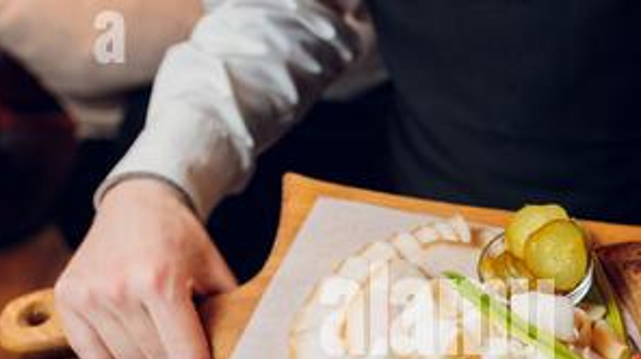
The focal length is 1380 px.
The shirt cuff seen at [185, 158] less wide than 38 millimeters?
No
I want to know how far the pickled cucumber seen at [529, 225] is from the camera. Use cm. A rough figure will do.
75 centimeters.
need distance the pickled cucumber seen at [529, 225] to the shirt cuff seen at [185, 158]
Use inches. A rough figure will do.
Just about 8 inches.
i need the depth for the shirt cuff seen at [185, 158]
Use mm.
Roughly 805 millimeters from the viewpoint.
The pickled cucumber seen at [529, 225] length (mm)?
Roughly 36 millimeters at its longest.
